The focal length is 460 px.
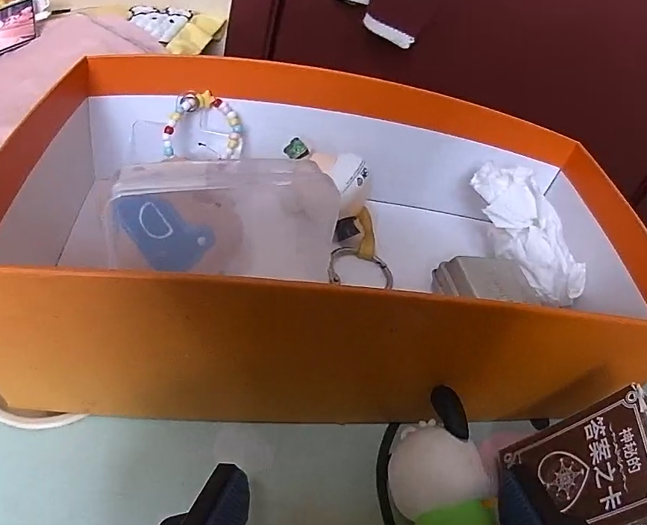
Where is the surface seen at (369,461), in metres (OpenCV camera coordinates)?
(0.014, 0.063, 0.136)

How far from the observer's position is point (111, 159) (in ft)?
0.647

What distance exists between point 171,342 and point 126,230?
0.035 meters

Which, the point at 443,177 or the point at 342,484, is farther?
the point at 443,177

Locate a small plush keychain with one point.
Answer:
(351, 185)

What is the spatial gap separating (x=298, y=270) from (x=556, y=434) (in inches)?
3.90

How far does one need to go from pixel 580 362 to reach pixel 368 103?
0.136 metres

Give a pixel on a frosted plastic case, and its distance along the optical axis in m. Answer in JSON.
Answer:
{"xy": [224, 222], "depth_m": 0.121}

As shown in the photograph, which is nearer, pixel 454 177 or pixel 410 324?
pixel 410 324

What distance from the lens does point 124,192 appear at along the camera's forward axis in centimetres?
11.2

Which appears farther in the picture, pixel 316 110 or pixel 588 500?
pixel 316 110

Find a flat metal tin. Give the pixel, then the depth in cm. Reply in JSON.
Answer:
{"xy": [485, 282], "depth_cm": 17.7}

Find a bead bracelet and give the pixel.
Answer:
[201, 118]

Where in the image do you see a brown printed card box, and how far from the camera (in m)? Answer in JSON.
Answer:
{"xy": [597, 468], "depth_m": 0.110}

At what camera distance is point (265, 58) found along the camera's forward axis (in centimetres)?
64.5

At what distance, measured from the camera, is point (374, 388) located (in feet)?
0.412

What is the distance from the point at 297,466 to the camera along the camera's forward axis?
5.16 inches

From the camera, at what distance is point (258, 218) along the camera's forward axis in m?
0.123

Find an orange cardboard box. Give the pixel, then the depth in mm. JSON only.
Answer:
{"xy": [298, 349], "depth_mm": 107}

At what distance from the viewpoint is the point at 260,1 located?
57.4 cm

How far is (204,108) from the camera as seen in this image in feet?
0.610

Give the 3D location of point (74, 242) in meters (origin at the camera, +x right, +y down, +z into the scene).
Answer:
(-0.103, -0.013, 0.172)
